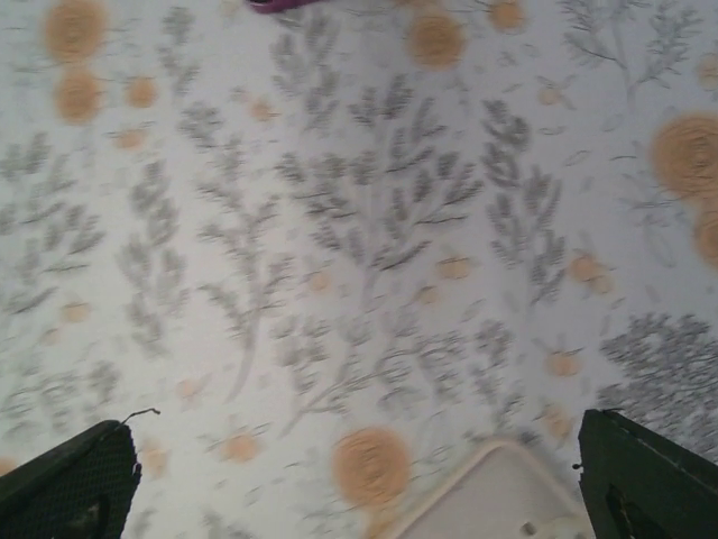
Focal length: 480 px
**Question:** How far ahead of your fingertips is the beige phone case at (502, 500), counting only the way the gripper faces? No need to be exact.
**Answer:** 9 cm

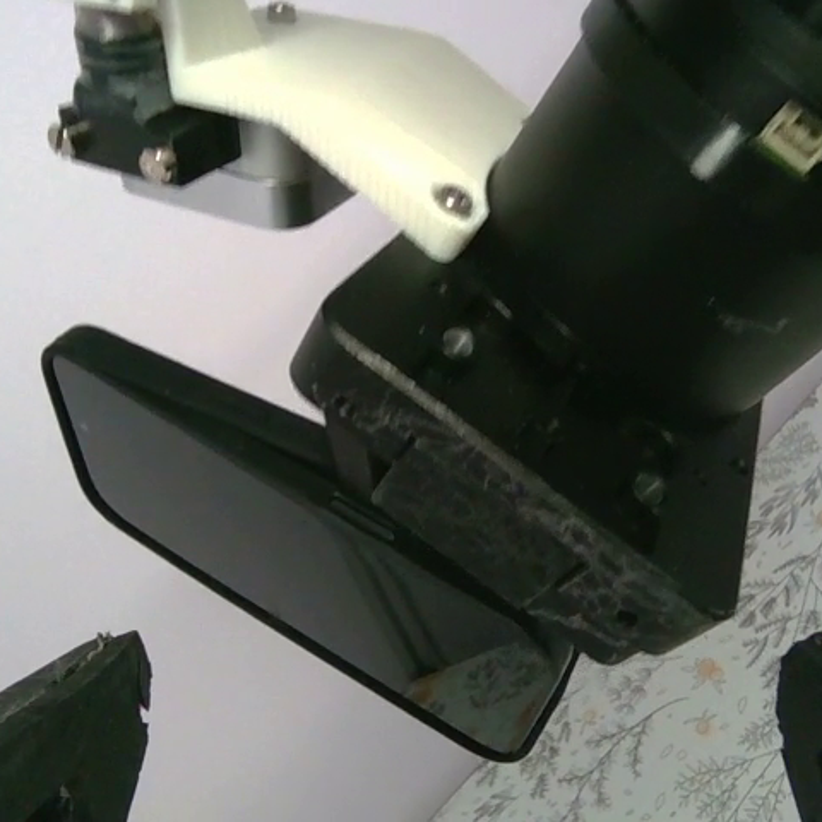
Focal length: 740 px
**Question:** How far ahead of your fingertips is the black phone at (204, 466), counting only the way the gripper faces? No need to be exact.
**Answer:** 8 cm

